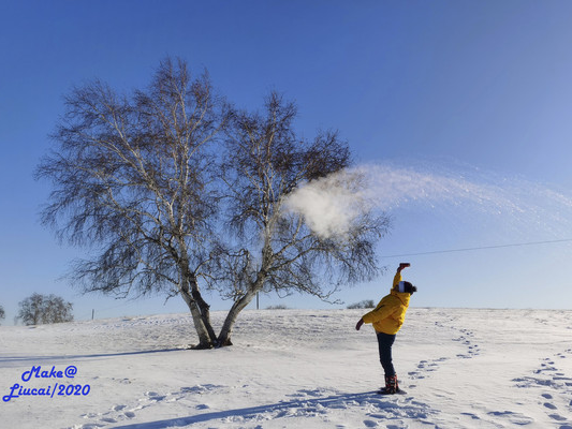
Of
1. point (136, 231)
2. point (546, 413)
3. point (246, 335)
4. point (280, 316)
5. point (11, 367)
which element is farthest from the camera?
point (280, 316)

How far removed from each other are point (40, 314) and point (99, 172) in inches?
2572

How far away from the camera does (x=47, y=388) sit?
9.45 metres

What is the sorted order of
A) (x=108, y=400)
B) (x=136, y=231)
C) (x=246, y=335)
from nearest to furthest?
(x=108, y=400), (x=136, y=231), (x=246, y=335)

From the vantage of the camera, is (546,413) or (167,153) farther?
(167,153)

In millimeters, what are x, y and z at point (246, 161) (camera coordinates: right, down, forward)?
(-1480, -1983, 18145)

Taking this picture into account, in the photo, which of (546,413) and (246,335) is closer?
(546,413)

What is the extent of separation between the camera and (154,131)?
17.6 metres

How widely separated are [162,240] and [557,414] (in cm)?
1348

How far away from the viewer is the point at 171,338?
20671 millimetres

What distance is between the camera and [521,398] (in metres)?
7.46

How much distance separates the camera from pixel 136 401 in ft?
26.3

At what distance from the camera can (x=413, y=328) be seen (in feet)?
70.7

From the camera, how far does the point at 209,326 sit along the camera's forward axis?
17.8 metres

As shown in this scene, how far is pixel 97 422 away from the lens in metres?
6.75

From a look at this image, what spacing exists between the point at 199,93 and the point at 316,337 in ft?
35.5

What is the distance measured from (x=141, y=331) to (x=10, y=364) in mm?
9414

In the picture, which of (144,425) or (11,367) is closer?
(144,425)

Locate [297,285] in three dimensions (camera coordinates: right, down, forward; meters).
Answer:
(0.43, 2.60, 17.67)

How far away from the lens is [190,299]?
17528 millimetres

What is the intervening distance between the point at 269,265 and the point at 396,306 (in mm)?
9782

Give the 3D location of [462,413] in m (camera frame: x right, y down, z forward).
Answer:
(2.39, 2.71, 6.57)

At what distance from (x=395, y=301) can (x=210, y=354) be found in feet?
28.4
